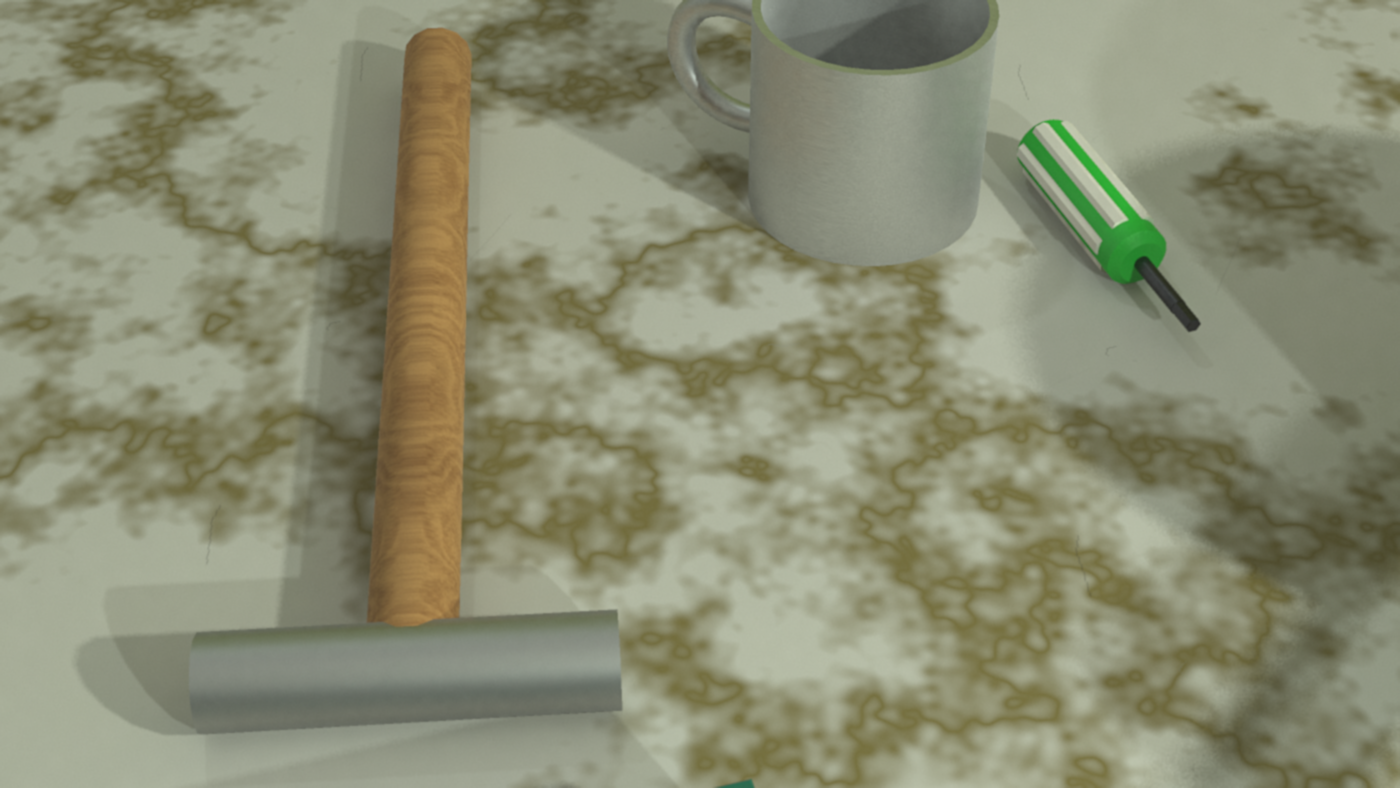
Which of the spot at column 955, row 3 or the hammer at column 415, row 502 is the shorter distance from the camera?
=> The hammer at column 415, row 502 is closest.
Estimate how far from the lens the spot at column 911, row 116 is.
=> The camera is 64.5 cm from the spot at column 911, row 116.
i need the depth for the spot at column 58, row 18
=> I'd say 80.2 cm.
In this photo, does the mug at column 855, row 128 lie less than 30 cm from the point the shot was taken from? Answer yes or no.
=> No
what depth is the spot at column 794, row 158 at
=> 66.6 cm or so.
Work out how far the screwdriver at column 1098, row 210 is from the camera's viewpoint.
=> The camera is 67.3 cm from the screwdriver at column 1098, row 210.
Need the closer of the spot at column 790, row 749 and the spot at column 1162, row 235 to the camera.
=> Should be the spot at column 790, row 749.
